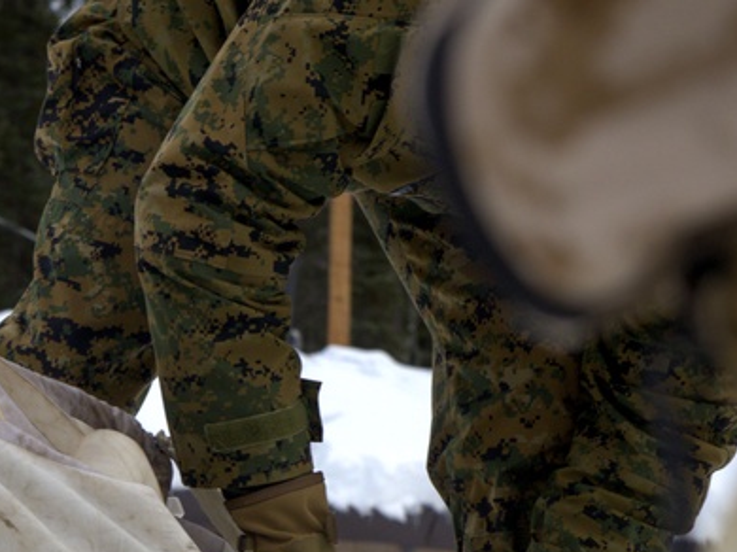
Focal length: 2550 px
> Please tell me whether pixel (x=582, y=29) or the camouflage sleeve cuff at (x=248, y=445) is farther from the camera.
the camouflage sleeve cuff at (x=248, y=445)
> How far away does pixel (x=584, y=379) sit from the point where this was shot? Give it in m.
3.1 meters
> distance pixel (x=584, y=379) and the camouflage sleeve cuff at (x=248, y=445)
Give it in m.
0.5 meters
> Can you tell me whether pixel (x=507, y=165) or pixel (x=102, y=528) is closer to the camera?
pixel (x=507, y=165)
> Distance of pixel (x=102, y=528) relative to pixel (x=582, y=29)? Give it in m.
1.1 meters
